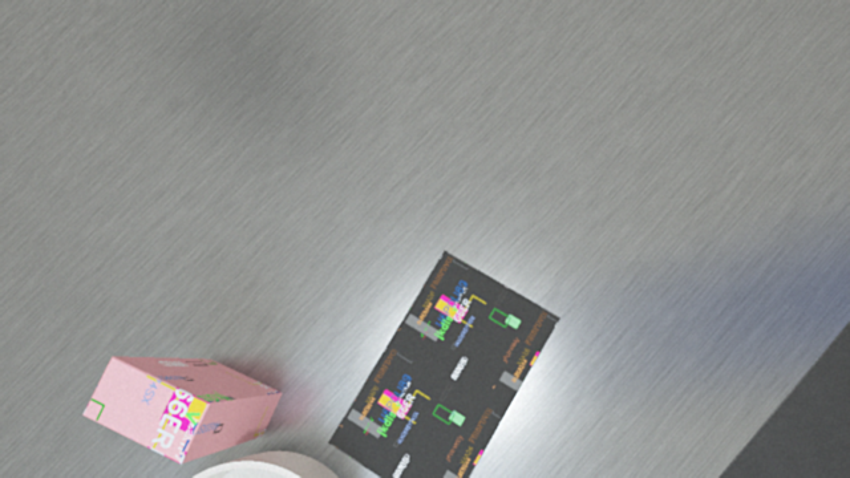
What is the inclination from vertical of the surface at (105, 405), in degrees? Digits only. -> 90
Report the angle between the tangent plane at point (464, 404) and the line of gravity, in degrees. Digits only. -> 90
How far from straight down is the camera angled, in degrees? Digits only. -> 12
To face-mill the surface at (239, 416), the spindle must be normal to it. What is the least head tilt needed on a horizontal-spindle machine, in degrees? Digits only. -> 0
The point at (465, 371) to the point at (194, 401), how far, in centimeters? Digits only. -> 19.2
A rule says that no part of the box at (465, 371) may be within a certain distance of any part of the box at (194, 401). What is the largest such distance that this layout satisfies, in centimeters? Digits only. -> 5.1
